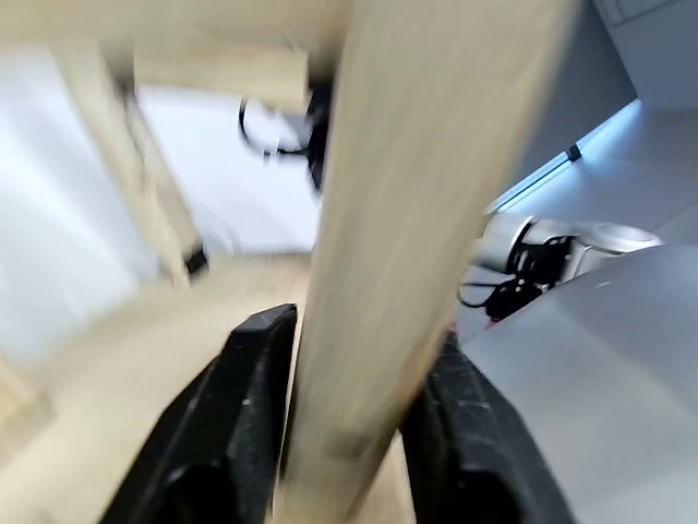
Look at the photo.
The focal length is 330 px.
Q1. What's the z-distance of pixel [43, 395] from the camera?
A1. 13.6 centimeters

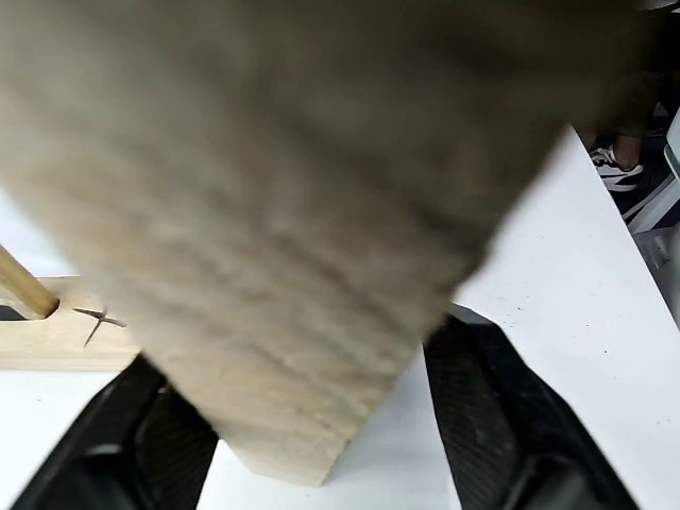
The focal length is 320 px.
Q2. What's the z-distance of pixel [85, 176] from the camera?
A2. 4.1 centimeters

